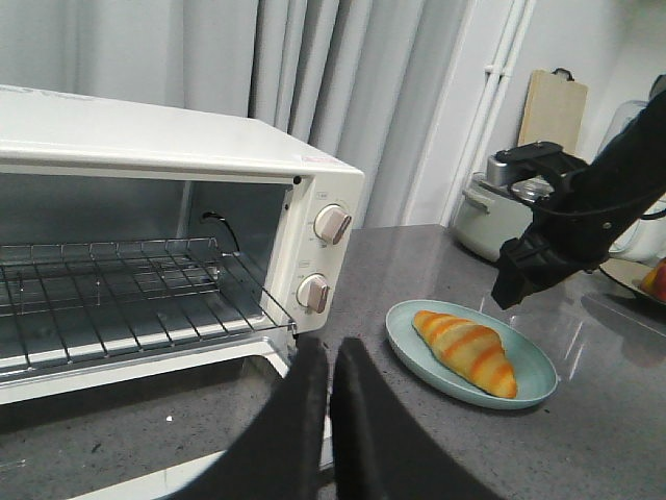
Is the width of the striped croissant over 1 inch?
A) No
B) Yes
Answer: B) Yes
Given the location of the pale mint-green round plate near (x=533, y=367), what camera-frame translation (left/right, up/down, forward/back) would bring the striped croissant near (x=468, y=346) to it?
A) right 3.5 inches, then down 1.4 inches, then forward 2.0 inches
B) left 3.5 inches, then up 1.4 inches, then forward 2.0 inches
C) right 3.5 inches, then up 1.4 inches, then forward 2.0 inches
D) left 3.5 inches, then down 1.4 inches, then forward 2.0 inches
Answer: A) right 3.5 inches, then down 1.4 inches, then forward 2.0 inches
